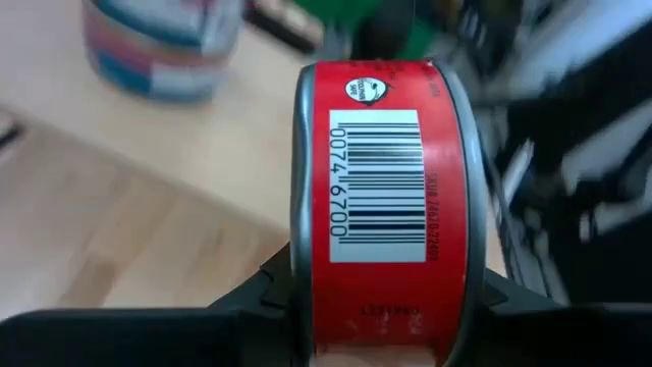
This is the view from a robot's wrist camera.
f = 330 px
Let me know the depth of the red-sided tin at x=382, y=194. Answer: 0.063 meters.
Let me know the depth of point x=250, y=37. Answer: 0.601 meters.
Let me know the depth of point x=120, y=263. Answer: 0.281 meters.
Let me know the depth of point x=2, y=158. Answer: 0.283 meters.
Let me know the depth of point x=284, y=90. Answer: 0.555 meters.
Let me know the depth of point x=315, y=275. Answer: 0.062 meters.
